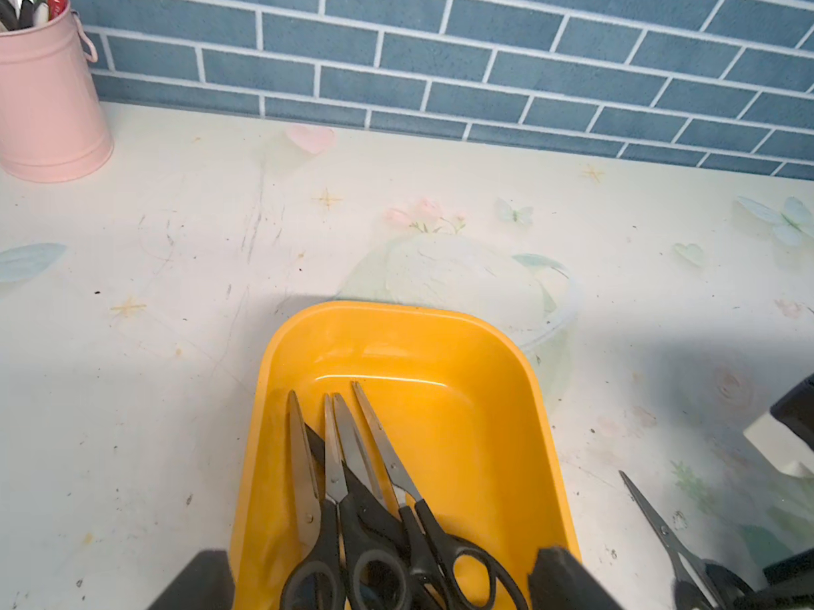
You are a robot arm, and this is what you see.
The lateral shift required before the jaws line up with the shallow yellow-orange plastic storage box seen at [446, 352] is 4.7 cm right.
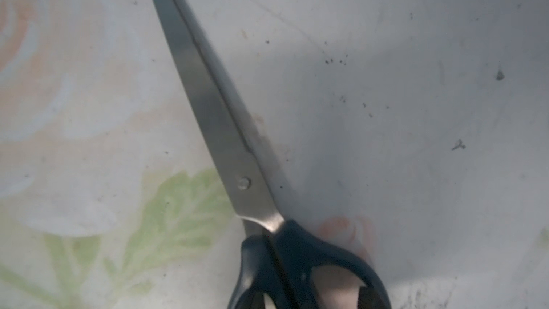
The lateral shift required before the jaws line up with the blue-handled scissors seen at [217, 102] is 3.4 cm left.
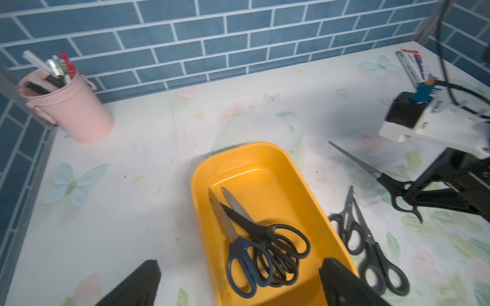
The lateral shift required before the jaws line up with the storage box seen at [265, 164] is 5.0 cm right.
